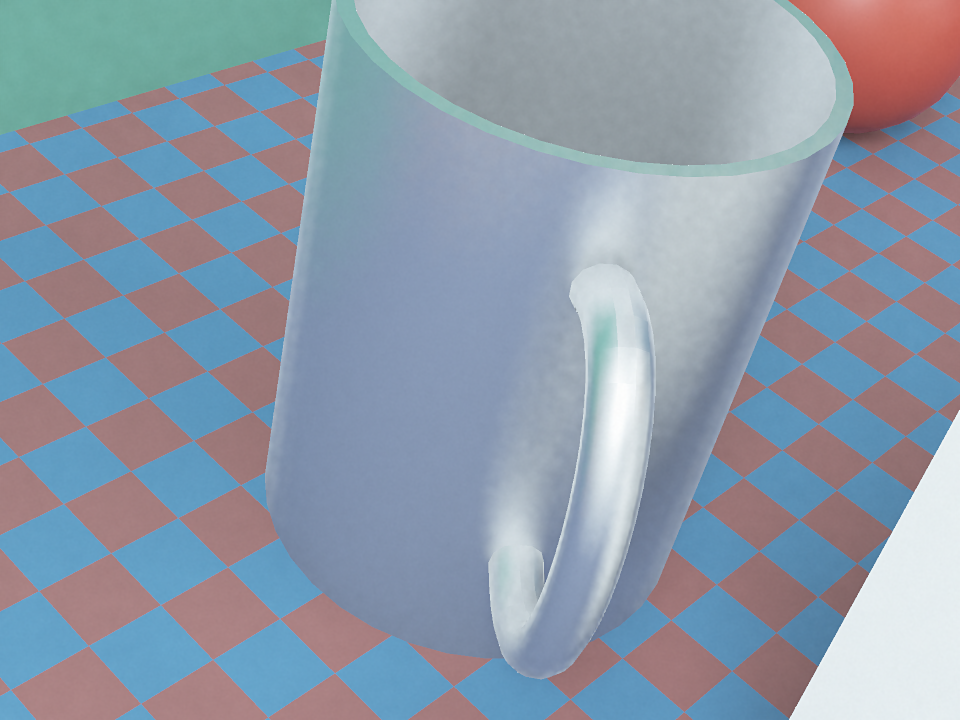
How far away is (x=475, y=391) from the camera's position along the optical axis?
23.7cm

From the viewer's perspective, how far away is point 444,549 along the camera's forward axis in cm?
26.1

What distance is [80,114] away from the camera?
0.39 m

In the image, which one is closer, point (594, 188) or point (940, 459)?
point (940, 459)

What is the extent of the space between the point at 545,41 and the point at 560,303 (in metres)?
0.08

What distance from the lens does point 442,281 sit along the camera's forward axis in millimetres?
227

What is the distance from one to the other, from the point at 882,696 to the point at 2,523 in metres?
0.17

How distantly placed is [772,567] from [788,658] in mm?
24

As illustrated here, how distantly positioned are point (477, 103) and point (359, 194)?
0.07 metres

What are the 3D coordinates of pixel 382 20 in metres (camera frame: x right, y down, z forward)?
(-0.018, -0.062, 0.264)

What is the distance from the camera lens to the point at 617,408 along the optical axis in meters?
0.20

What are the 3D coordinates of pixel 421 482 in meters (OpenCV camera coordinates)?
(-0.010, 0.021, 0.253)

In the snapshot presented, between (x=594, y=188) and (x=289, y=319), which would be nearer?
(x=594, y=188)

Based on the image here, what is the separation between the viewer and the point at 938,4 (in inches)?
16.44

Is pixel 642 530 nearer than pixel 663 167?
No

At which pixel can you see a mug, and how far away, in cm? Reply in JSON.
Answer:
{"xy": [499, 285], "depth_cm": 22.3}

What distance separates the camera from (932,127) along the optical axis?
48.3cm

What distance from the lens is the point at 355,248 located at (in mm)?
237
